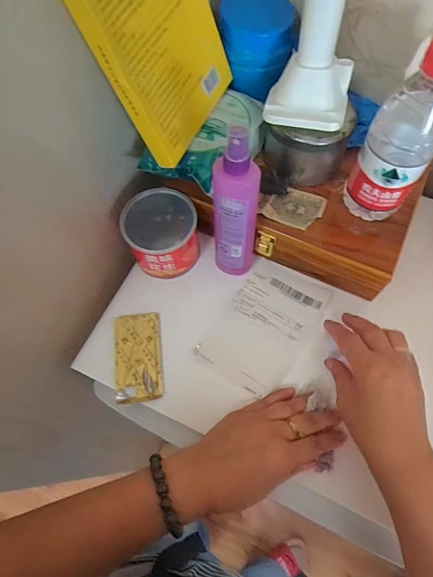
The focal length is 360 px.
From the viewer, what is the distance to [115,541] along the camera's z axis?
0.959ft

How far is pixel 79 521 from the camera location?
29.4cm

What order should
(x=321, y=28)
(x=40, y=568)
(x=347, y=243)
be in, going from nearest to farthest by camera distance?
(x=40, y=568) → (x=321, y=28) → (x=347, y=243)

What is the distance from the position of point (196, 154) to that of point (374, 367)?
266 millimetres

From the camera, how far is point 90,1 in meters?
0.247

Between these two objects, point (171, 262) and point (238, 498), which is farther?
point (171, 262)

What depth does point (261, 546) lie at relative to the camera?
43.82 inches

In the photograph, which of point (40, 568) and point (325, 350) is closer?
point (40, 568)

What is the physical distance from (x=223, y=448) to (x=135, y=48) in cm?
35.2

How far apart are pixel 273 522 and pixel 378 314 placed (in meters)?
1.036

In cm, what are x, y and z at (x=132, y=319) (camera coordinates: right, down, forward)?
(-9.8, 3.7, 42.4)

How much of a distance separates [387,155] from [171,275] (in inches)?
10.27

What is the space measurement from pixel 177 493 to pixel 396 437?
18.9 centimetres

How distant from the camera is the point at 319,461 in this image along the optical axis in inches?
13.76

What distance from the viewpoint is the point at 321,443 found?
34.8cm

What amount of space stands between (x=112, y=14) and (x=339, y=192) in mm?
279

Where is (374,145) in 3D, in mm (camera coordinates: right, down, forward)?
(143, -130, 327)

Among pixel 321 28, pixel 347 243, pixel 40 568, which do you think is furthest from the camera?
pixel 347 243

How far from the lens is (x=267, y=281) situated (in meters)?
0.444

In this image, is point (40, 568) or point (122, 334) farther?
point (122, 334)

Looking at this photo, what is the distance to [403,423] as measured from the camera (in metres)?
0.297

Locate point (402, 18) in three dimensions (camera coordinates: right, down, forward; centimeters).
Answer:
(19.1, -27.8, 37.1)

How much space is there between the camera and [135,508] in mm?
304
